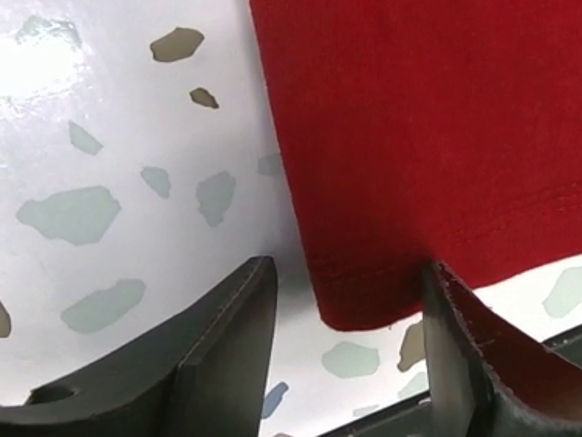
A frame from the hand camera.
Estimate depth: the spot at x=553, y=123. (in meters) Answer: 0.137 meters
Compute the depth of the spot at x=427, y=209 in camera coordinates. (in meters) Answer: 0.145 meters
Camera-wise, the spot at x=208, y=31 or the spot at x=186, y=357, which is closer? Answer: The spot at x=186, y=357
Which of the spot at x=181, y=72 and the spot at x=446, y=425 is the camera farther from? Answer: The spot at x=181, y=72
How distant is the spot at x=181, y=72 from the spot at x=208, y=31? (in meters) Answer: 0.010 meters
